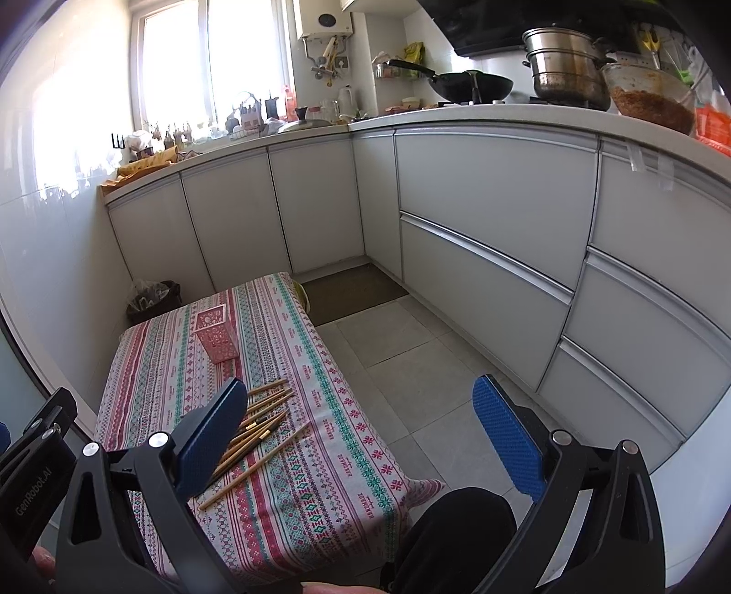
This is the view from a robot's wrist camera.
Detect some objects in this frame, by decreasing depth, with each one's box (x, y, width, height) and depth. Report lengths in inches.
1. brown floor mat: [303, 264, 104, 62]; 52.9 in
2. yellow cloth: [117, 146, 61, 31]; 38.8 in
3. black trash bin: [126, 281, 56, 45]; 38.3 in
4. black wok: [387, 59, 126, 45]; 23.4 in
5. pink pen holder: [194, 304, 45, 60]; 20.5 in
6. wooden chopstick: [209, 411, 77, 75]; 14.9 in
7. patterned tablecloth: [96, 273, 346, 312]; 12.5 in

